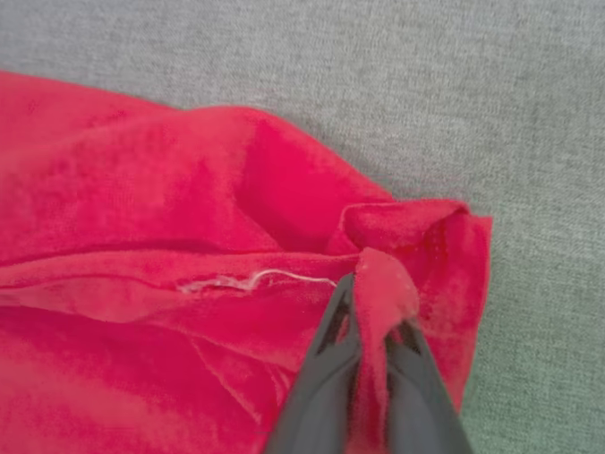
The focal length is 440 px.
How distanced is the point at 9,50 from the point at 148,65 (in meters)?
0.061

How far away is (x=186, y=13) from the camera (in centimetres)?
16.8

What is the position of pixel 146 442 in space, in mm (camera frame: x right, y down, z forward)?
(-46, 65, 142)

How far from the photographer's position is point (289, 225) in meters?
0.137

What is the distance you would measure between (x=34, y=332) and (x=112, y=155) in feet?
0.208

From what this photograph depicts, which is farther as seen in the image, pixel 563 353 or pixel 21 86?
pixel 21 86

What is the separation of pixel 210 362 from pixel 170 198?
0.167 ft

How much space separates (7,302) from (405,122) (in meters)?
0.143

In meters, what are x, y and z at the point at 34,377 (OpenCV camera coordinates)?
(-0.085, 0.048, 0.152)

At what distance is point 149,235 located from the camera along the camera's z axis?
0.143 m

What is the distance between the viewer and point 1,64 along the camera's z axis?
0.182m

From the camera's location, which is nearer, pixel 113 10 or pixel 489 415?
pixel 489 415

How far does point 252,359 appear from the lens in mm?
135

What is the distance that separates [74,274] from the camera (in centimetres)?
14.4

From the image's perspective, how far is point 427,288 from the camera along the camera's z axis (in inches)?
4.90

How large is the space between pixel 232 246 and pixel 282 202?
20 millimetres

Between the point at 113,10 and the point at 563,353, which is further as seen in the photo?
the point at 113,10

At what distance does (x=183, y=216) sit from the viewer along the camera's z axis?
0.460ft

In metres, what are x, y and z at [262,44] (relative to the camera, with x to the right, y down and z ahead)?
(-0.014, -0.066, 0.159)

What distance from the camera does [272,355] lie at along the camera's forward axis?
12.9 cm

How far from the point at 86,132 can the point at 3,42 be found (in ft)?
0.239
